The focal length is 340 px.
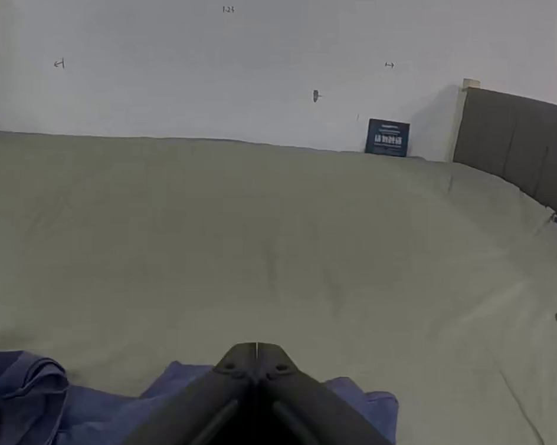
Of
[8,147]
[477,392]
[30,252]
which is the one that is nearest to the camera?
[477,392]

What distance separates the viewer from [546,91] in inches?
46.93

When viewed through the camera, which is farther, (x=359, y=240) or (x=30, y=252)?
(x=359, y=240)

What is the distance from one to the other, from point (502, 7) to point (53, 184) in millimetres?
1707

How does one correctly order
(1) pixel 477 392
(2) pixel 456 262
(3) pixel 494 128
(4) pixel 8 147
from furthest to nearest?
1. (3) pixel 494 128
2. (4) pixel 8 147
3. (2) pixel 456 262
4. (1) pixel 477 392

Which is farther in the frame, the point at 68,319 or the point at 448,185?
the point at 448,185

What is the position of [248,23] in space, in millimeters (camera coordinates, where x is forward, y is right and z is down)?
(1011, -99, -679)

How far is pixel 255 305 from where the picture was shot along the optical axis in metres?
0.378

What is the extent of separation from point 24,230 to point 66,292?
0.189 metres

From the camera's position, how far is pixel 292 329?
34.9cm

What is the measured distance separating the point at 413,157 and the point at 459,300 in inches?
35.20

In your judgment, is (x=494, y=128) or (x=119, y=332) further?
(x=494, y=128)

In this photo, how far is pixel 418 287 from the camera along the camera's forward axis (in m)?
0.433

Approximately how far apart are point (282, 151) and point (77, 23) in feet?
2.962

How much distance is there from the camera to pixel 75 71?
100.3 centimetres

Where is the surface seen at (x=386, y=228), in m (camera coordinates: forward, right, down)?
(0.580, 0.193, 0.013)

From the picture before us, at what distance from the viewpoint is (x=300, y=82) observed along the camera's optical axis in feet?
3.675

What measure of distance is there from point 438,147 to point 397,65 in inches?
15.03

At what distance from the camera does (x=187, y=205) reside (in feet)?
1.924

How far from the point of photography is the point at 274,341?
330 millimetres

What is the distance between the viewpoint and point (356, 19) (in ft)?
3.387

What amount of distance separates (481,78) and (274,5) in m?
0.892

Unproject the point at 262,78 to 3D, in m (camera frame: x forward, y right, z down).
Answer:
(1.101, -0.052, -0.503)
